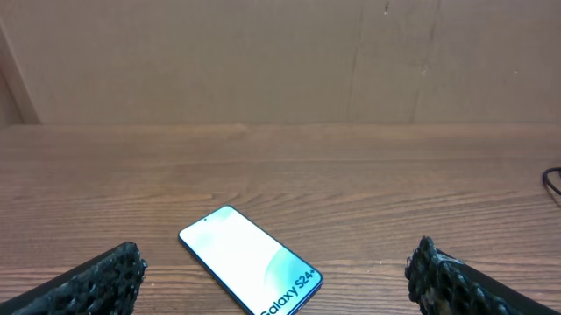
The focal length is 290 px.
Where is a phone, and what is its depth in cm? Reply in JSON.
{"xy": [267, 278], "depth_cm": 27.2}
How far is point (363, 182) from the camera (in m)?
0.427
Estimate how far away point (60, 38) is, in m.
0.529
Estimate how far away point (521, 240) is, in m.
0.329
